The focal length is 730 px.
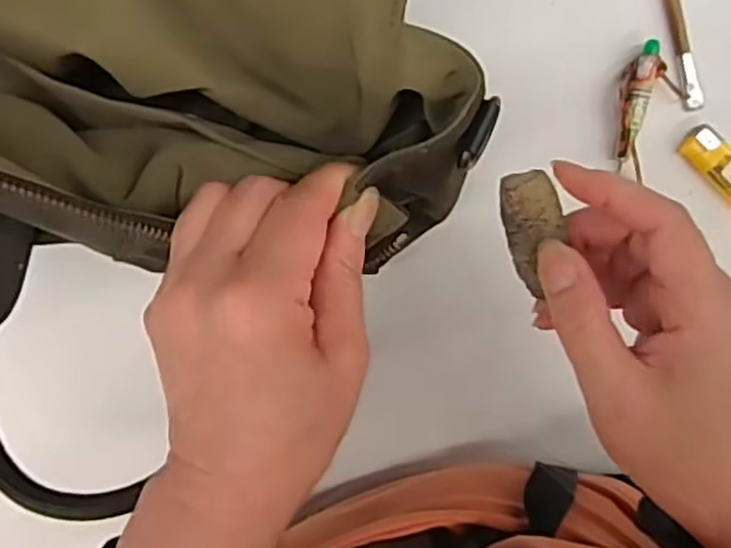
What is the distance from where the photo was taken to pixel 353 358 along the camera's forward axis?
26.0 centimetres

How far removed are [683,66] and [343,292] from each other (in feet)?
0.91

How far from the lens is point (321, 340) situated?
256 mm

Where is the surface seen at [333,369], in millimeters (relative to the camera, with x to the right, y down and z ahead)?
(-10, 33, 252)

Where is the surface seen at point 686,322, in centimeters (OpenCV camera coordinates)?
(11.3, 1.7, 24.6)

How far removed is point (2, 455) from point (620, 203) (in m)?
0.25

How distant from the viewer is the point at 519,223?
10.70 inches

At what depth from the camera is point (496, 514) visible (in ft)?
1.16

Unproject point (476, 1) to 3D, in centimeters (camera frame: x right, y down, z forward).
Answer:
(6.6, -15.7, 42.1)

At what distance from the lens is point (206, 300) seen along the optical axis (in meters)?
0.24

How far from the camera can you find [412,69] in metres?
0.27

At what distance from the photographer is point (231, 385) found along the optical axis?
9.42 inches

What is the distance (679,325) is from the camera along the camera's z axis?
0.815 feet

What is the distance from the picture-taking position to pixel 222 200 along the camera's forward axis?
0.26m

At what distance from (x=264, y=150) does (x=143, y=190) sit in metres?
0.05

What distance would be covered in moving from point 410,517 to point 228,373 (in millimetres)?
168
